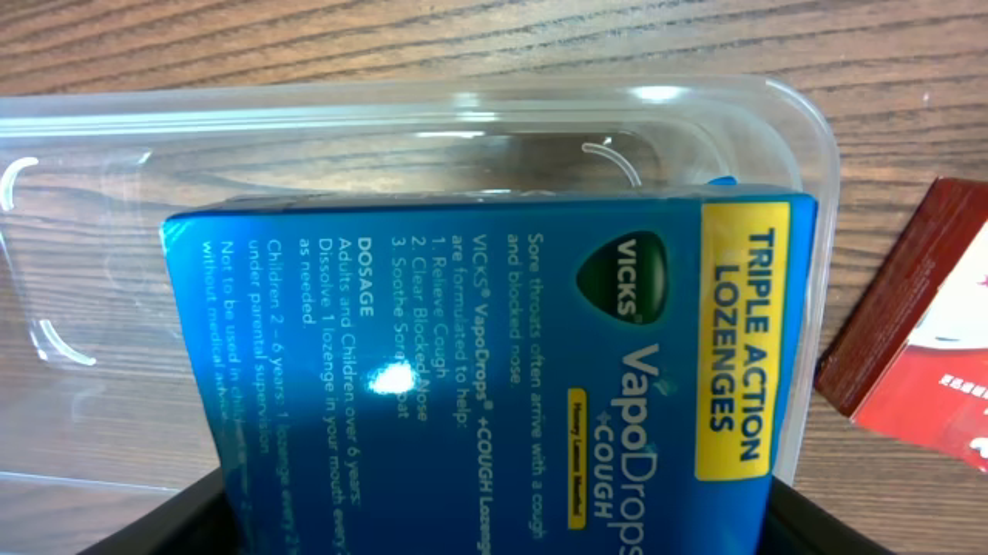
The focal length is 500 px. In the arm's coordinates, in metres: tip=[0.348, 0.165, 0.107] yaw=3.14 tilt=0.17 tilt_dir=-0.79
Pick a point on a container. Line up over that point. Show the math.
Container: pixel (115, 159)
Spot straight below the gripper: (524, 276)
Error right in the picture ≈ -0.177 m
Error up in the picture ≈ 0.044 m
Picture right, in the arm's axes = (cos(yaw), sin(yaw)) = (cos(3.14), sin(3.14)) = (-1.000, 0.002)
Picture up, in the arm's axes = (-sin(yaw), cos(yaw)) = (-0.002, -1.000)
Move = error right × picture right + error up × picture up = -0.177 × (-1.000, 0.002) + 0.044 × (-0.002, -1.000) = (0.177, -0.044) m
New position = tip + move = (0.348, 0.165) + (0.177, -0.044) = (0.525, 0.121) m
Length of the move = √(0.177² + (-0.044)²) = 0.182 m
Lined up before the move (within 0.02 m)? 0.182 ≥ 0.02, so no
